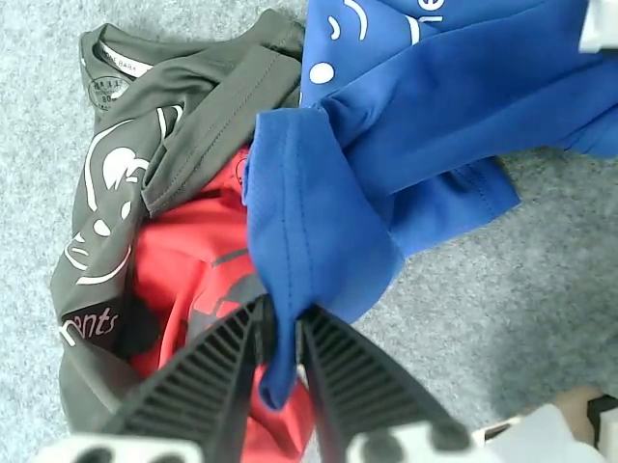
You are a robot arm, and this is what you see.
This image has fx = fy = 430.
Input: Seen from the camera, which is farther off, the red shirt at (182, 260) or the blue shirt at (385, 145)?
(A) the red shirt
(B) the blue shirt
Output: (A)
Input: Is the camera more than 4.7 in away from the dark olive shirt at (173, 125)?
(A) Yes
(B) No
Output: (A)
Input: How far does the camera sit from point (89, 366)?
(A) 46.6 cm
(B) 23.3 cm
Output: (B)
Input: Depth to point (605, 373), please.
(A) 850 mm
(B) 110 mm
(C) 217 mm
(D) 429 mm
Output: (C)
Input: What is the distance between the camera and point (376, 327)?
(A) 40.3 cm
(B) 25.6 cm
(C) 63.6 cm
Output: (B)
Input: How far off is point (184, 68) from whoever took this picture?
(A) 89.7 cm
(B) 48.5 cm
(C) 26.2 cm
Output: (C)
